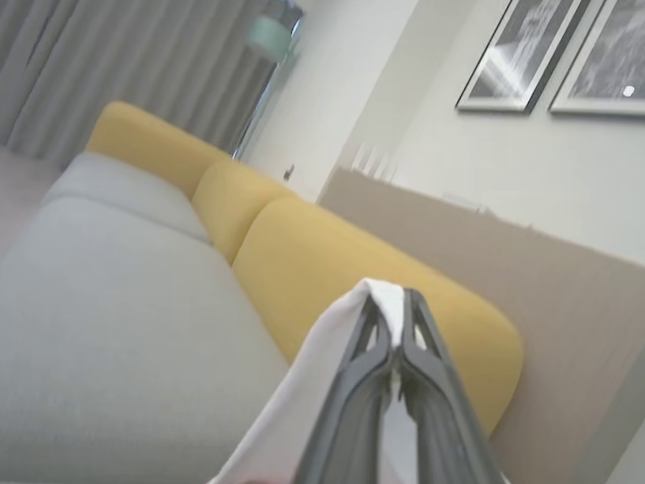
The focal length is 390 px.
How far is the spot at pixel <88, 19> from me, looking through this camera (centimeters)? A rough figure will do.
roughly 303 centimeters

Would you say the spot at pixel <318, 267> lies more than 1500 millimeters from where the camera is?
no

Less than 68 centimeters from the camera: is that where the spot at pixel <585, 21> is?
no

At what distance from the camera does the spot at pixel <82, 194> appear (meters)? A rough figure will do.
roughly 1.42 meters

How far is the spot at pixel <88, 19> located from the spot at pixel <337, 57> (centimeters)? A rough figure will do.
roughly 186 centimeters

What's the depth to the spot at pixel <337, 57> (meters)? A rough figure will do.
roughly 2.47 meters

